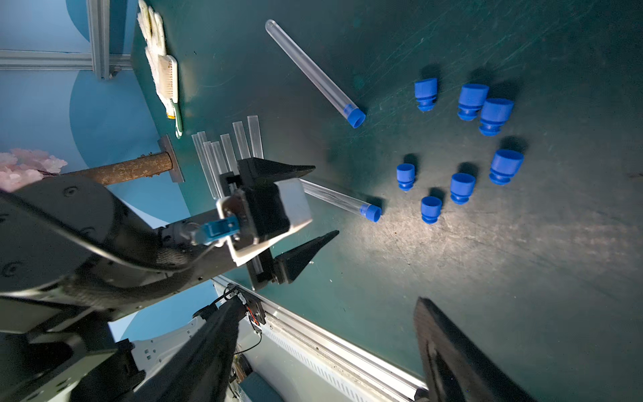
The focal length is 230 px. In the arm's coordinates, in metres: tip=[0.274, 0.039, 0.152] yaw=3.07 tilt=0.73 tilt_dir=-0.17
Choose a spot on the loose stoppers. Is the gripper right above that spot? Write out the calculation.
Loose stoppers: at (462, 188)
Going straight down, the gripper lands at: (432, 202)
Error right in the picture ≈ 0.020 m
Error up in the picture ≈ 0.019 m
Picture right, in the arm's axes = (cos(yaw), sin(yaw)) = (cos(3.07), sin(3.07)) = (-0.997, 0.072)
Picture up, in the arm's axes = (-sin(yaw), cos(yaw)) = (-0.072, -0.997)
Move = error right × picture right + error up × picture up = 0.020 × (-0.997, 0.072) + 0.019 × (-0.072, -0.997) = (-0.021, -0.018) m
Target = tip + move = (0.274, 0.039) + (-0.021, -0.018) = (0.253, 0.021) m
Length of the move = √((-0.021)² + (-0.018)²) = 0.028 m
Lined up (within 0.02 m)? 0.028 ≥ 0.02, so no
